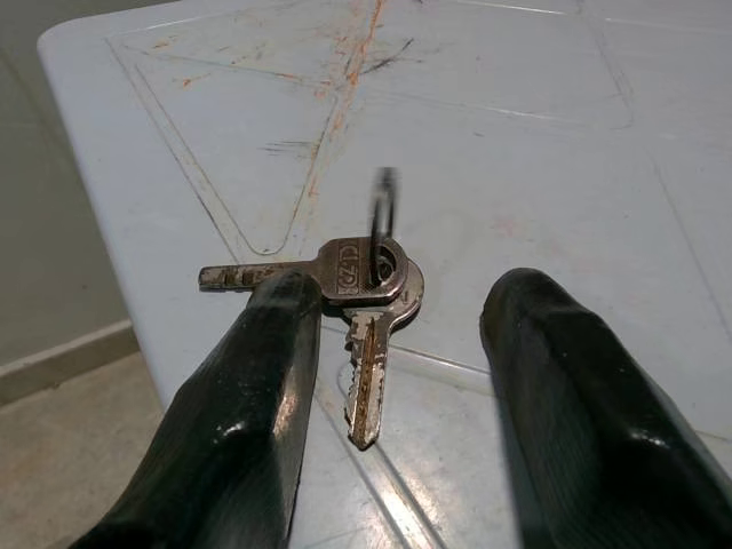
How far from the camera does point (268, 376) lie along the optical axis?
74mm

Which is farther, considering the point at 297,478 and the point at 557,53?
the point at 557,53

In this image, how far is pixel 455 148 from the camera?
0.15 metres

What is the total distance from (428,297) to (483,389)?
2.5cm

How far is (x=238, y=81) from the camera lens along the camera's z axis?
0.18m

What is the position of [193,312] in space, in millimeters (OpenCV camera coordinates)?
(-40, 10, 104)

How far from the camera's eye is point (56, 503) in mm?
756

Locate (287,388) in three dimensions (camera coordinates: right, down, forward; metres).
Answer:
(-0.014, 0.021, 0.078)

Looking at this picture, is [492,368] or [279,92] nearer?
[492,368]

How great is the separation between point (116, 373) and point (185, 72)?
2.846 ft

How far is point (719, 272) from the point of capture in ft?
0.39

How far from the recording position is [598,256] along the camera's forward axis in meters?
0.12

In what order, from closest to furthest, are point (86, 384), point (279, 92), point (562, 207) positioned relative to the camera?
point (562, 207) → point (279, 92) → point (86, 384)

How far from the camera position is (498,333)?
0.329 feet

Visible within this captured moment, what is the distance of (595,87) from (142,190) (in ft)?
0.57

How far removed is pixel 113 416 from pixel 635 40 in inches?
37.17

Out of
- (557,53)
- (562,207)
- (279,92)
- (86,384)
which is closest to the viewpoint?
(562,207)

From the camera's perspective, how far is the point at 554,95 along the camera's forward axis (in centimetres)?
17.7

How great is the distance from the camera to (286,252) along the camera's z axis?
118mm

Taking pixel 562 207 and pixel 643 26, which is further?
pixel 643 26

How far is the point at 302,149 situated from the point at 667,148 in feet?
0.41

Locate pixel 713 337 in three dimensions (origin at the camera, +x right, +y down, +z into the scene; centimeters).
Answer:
(7.9, 1.6, 10.4)
